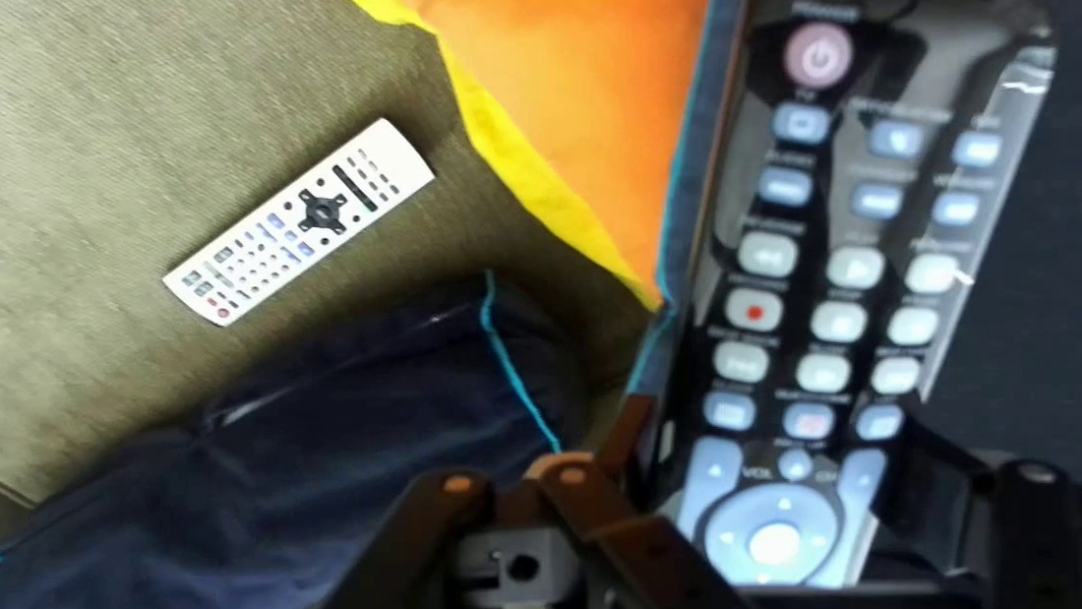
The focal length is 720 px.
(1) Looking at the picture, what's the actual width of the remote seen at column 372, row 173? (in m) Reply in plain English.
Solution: Something like 0.051 metres.
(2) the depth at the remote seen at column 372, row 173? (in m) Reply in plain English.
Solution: About 0.477 metres from the camera.
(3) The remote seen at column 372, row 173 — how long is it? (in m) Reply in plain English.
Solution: close to 0.195 metres
